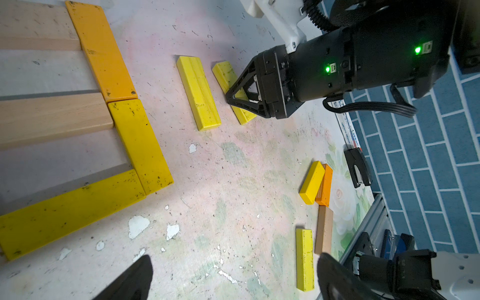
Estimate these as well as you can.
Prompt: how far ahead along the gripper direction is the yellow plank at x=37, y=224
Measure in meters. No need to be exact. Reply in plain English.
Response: In the gripper's forward direction, the gap from the tips to the yellow plank at x=37, y=224 measures 0.03 meters.

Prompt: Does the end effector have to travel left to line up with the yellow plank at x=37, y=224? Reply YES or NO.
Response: YES

